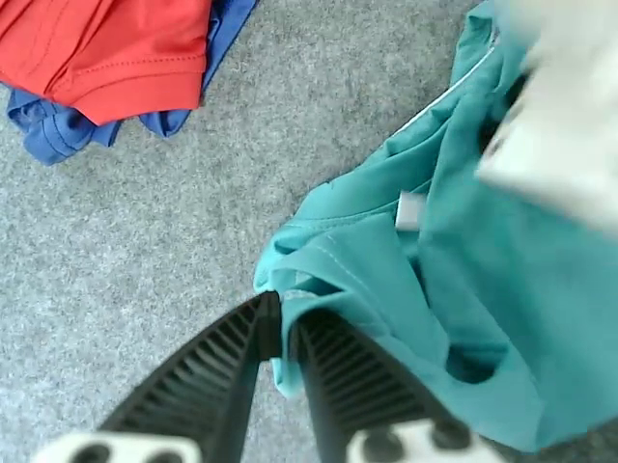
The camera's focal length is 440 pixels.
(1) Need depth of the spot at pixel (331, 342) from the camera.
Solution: about 10.8 cm
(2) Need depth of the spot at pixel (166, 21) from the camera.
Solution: about 19.1 cm
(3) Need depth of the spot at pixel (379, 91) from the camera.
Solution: about 19.6 cm
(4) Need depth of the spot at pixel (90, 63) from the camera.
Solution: about 19.2 cm
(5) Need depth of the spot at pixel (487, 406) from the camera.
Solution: about 13.9 cm
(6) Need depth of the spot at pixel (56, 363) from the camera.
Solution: about 21.7 cm
